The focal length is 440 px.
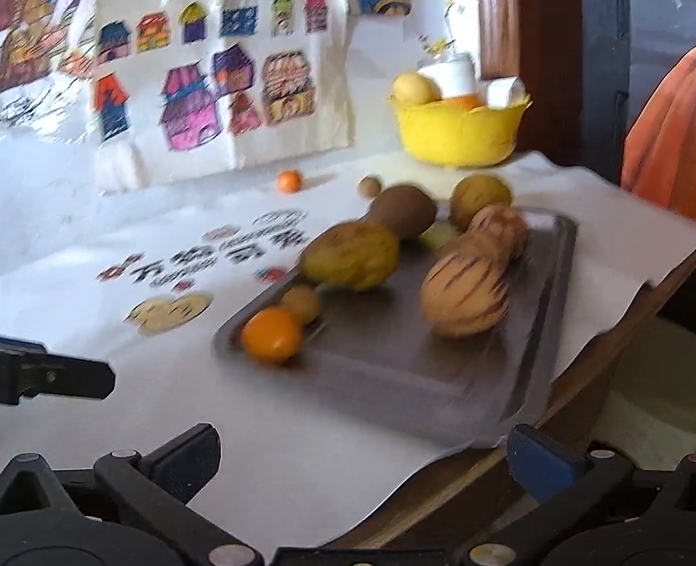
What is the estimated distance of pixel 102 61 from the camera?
1.375 feet

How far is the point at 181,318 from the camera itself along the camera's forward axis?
12.75 inches

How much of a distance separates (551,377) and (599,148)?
0.733 m

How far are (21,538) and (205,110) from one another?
1.838ft

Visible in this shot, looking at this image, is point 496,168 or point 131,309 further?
point 496,168

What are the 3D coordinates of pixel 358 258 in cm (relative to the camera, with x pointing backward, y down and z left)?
(-30.7, -1.7, -0.7)

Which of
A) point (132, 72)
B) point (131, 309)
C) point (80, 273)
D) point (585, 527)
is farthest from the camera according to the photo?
point (132, 72)

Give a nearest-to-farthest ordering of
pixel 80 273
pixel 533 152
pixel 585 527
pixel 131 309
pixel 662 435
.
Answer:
pixel 585 527
pixel 131 309
pixel 80 273
pixel 662 435
pixel 533 152

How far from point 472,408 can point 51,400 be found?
0.270m

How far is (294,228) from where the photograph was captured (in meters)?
0.456

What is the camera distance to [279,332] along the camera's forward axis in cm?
25.7

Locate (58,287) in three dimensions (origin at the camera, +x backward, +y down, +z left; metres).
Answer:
(-0.395, -0.002, 0.303)

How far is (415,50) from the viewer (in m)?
0.656

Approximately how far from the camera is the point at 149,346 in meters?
0.295

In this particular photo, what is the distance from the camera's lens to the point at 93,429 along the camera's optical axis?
225 millimetres

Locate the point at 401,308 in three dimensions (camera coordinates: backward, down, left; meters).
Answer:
(-0.309, 0.018, -0.037)

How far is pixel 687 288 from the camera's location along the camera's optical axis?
0.659m

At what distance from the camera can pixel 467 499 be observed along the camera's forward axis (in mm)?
187

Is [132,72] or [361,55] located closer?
[132,72]

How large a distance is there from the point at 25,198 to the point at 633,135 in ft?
3.165

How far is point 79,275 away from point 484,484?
0.431 m

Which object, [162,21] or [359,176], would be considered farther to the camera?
[359,176]

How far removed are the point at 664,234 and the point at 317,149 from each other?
1.563ft
